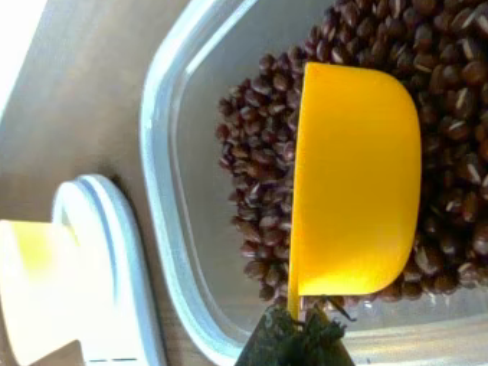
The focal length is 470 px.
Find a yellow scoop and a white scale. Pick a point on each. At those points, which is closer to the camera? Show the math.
Yellow scoop: pixel (357, 147), depth ≈ 10.6 cm
White scale: pixel (124, 349), depth ≈ 37.0 cm
Compare the depths: 10.6 < 37.0
Closer to the camera: yellow scoop
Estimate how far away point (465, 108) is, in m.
0.11
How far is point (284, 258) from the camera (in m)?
0.17
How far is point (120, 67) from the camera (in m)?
0.40
